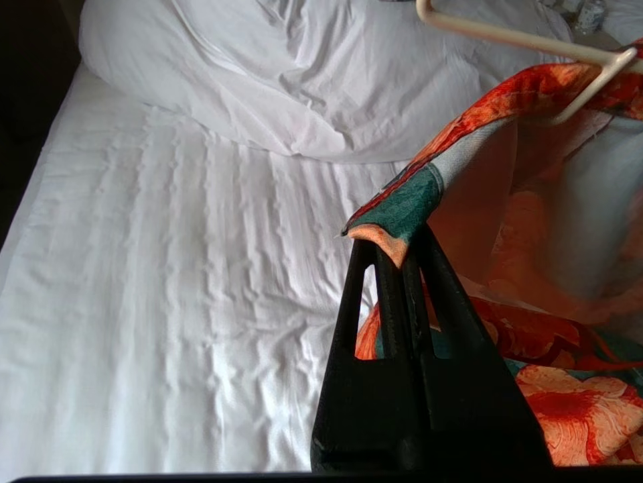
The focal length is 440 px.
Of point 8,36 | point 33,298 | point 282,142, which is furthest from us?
point 8,36

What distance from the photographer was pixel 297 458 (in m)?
0.527

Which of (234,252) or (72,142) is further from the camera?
(72,142)

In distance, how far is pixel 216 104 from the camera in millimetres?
896

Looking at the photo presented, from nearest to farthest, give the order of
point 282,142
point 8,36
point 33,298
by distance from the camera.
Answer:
1. point 33,298
2. point 282,142
3. point 8,36

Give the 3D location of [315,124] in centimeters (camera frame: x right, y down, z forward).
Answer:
(-1.1, -22.3, 82.4)

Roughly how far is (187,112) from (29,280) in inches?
17.56

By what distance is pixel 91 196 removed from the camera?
2.680 ft

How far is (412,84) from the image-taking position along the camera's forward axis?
0.807 metres

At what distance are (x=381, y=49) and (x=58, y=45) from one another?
137.8cm

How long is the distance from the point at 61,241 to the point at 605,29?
5.802 feet

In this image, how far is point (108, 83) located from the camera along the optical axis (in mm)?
1042

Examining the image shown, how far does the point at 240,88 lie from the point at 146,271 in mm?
398

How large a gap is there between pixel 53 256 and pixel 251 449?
1.509ft

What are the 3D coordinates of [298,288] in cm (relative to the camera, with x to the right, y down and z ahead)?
(-3.7, 7.4, 69.2)

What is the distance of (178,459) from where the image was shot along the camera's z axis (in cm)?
52.5

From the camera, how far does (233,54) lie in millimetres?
838

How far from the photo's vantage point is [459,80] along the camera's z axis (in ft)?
2.688

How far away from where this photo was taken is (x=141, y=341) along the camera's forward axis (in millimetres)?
627

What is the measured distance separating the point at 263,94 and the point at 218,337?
0.471m

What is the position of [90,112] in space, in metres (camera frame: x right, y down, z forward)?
(-0.509, -0.285, 0.985)

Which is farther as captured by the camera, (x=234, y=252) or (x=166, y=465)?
(x=234, y=252)

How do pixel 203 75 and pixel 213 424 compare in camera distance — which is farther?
pixel 203 75
